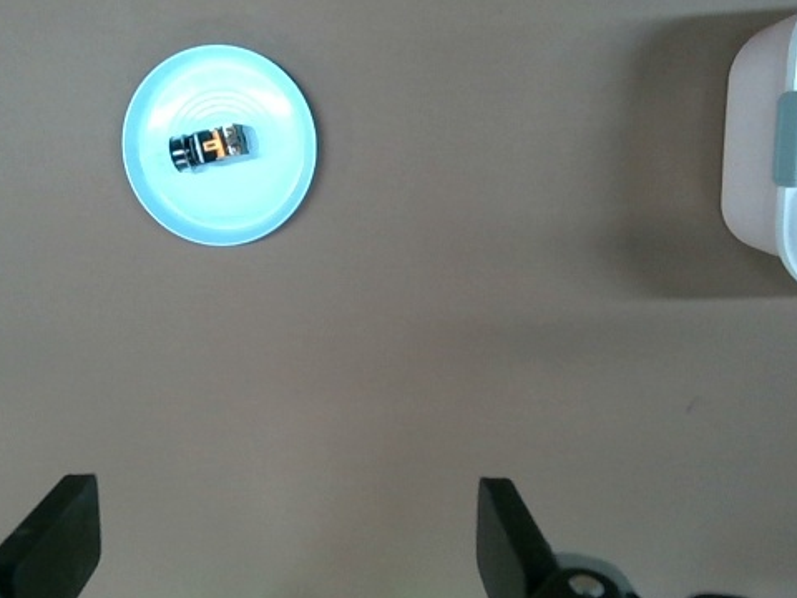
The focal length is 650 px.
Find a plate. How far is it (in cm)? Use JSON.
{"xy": [273, 186], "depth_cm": 62.0}
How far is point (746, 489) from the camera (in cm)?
64.1
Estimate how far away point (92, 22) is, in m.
0.610
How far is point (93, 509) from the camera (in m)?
0.148
